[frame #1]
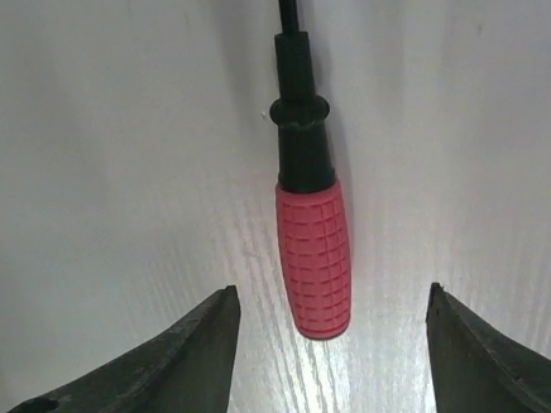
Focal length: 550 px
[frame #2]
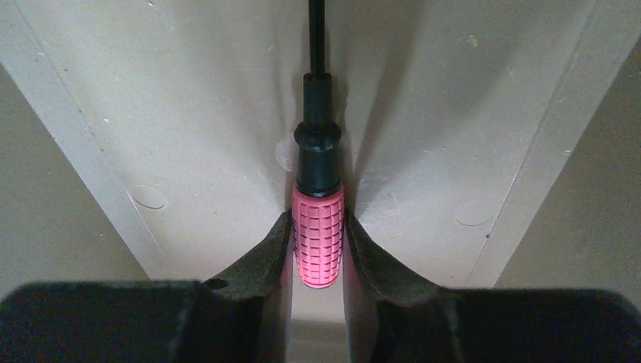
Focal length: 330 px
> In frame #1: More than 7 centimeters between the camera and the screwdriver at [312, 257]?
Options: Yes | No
Yes
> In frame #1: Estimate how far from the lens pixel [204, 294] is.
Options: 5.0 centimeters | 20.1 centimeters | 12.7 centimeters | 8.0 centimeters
20.1 centimeters
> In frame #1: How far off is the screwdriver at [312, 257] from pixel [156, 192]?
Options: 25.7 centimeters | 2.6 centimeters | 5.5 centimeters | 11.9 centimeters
5.5 centimeters
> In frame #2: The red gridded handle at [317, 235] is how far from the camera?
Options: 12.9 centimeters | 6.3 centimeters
12.9 centimeters
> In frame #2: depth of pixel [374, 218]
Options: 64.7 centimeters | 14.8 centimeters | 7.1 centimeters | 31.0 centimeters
14.8 centimeters
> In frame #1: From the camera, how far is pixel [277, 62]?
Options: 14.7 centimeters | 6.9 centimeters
14.7 centimeters
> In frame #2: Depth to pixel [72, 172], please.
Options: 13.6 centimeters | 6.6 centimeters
13.6 centimeters
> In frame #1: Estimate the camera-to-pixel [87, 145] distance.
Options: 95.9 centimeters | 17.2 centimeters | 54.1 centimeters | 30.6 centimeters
17.2 centimeters
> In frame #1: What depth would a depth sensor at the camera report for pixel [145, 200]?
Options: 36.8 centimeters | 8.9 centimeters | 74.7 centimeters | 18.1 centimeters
18.1 centimeters
